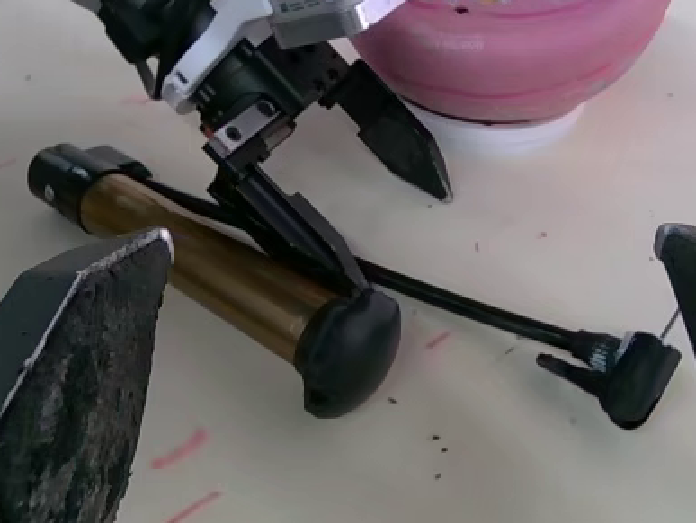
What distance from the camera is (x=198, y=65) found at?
0.799 feet

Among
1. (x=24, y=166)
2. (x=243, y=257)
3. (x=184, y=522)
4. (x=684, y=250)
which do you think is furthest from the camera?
(x=24, y=166)

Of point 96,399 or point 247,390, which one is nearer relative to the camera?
point 96,399

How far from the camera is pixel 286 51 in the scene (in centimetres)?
26.1

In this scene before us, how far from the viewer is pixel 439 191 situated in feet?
1.045

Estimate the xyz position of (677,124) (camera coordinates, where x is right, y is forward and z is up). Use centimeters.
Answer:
(17.1, 35.8, 7.1)

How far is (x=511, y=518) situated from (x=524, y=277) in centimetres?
10.2

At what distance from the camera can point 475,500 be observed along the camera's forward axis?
220 mm

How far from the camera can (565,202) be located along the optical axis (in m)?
0.317

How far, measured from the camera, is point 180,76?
0.247 metres

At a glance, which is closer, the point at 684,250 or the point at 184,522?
the point at 684,250

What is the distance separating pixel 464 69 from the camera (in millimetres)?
300

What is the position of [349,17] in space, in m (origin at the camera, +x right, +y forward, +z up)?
(0.001, 0.238, 0.085)

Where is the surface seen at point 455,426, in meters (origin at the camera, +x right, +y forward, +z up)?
(0.036, 0.239, -0.055)

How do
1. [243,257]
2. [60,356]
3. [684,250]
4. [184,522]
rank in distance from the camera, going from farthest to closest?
[243,257], [184,522], [684,250], [60,356]

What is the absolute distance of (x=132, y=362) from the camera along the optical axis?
88 millimetres

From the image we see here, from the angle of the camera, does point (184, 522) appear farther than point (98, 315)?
Yes

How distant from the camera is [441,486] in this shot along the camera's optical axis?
8.80 inches

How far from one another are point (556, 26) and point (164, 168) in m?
0.190

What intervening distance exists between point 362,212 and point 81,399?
0.246 meters

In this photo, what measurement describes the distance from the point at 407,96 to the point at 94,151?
0.492 feet
